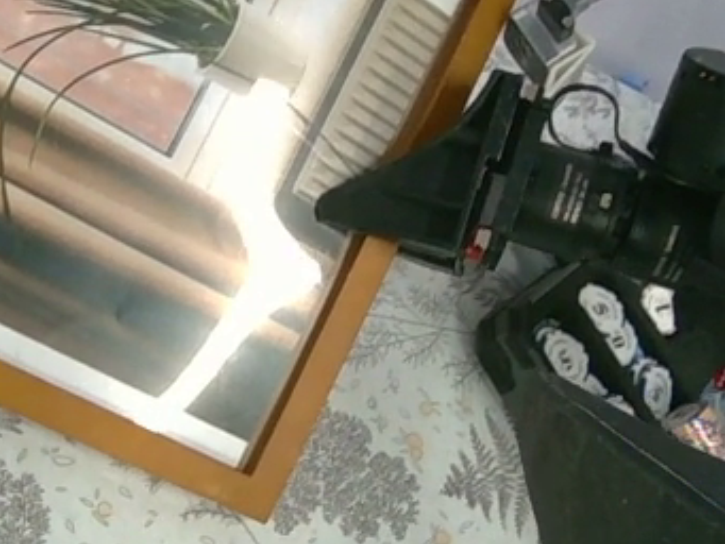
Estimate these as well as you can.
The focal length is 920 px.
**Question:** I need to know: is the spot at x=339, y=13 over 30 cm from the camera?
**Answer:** Yes

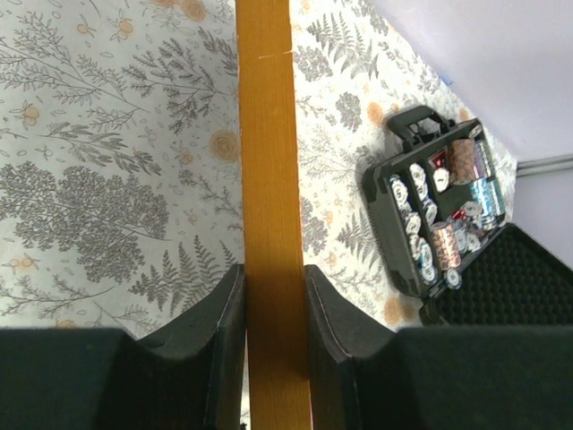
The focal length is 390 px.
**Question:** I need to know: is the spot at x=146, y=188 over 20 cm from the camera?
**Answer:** Yes

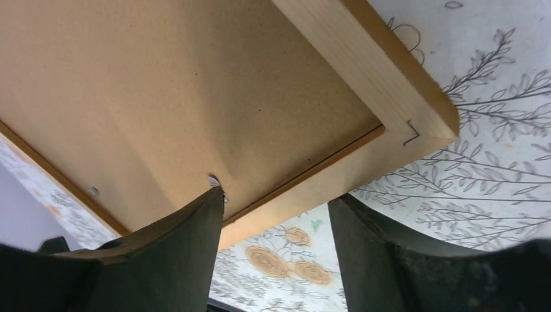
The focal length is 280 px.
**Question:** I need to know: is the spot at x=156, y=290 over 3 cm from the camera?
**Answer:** Yes

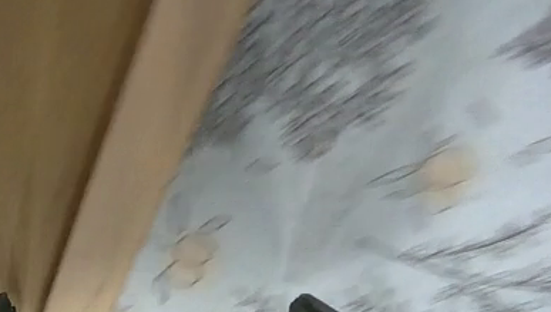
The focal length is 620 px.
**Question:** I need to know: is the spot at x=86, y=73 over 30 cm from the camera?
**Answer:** No

